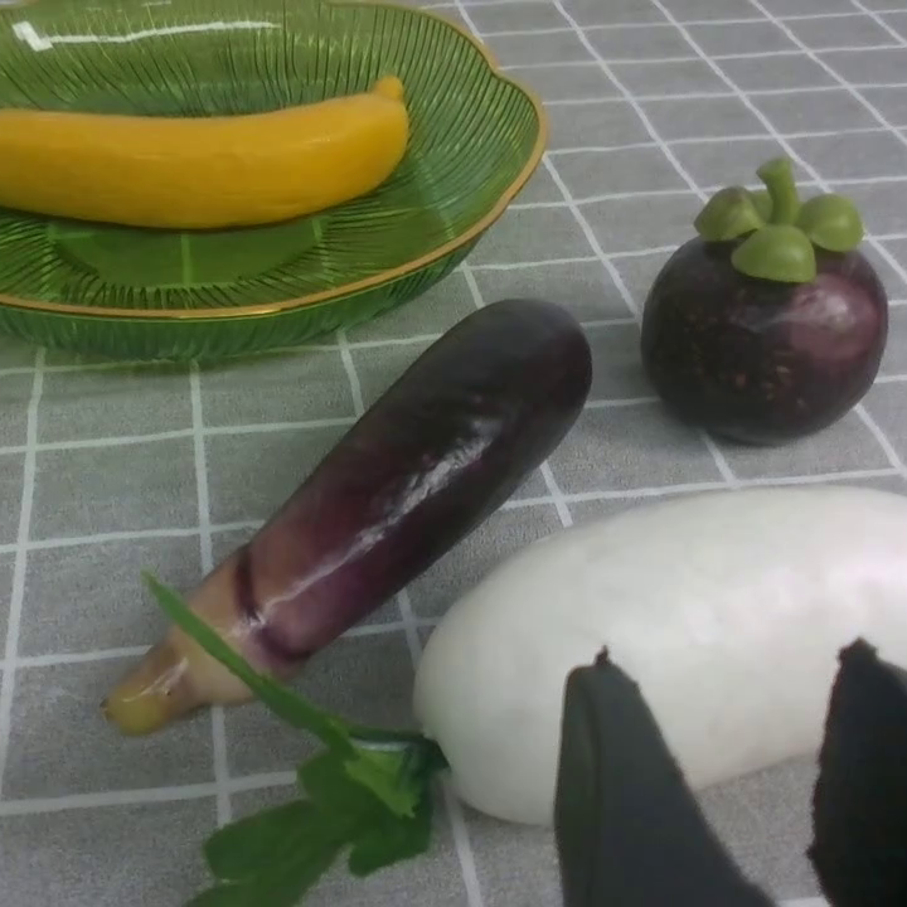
> Width across the mangosteen at x=762, y=328, please. Give it in m.
0.062 m
> I'd like to know the distance between the mangosteen at x=762, y=328 and the white vegetable at x=713, y=630. Give it in m.
0.116 m
> From the camera's point of view, is the white vegetable at x=713, y=630 or the mangosteen at x=762, y=328 farther away?
The mangosteen
